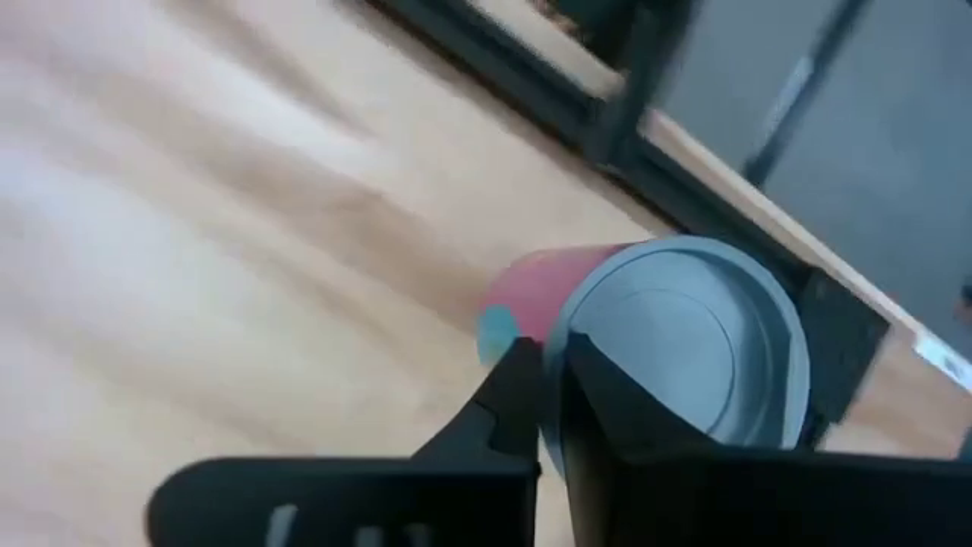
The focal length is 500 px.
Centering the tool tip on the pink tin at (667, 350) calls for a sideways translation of 3.2 centimetres right.
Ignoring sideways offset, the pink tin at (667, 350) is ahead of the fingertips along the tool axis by 1.2 centimetres.
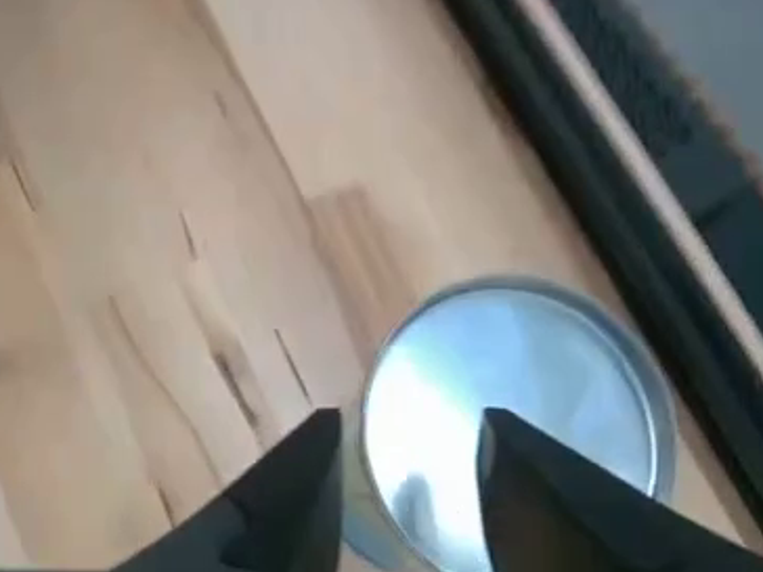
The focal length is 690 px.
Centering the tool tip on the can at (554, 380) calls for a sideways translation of 3.3 centimetres right.
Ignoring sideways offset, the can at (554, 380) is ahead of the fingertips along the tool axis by 3.9 centimetres.
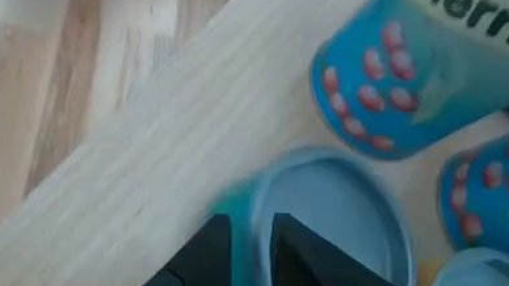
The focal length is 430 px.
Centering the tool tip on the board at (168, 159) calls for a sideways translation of 2.6 centimetres left.
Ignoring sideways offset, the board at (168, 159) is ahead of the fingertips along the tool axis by 4.1 centimetres.
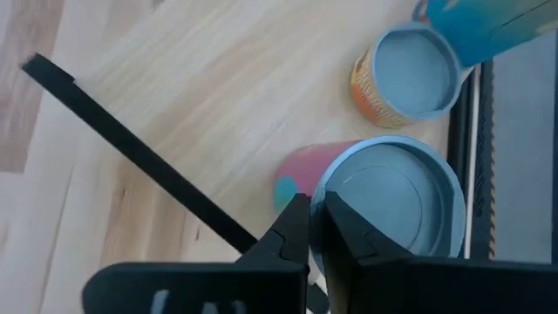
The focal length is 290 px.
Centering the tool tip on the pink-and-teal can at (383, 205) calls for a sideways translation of 3.1 centimetres right.
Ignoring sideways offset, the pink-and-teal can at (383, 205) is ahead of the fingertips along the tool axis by 0.9 centimetres.
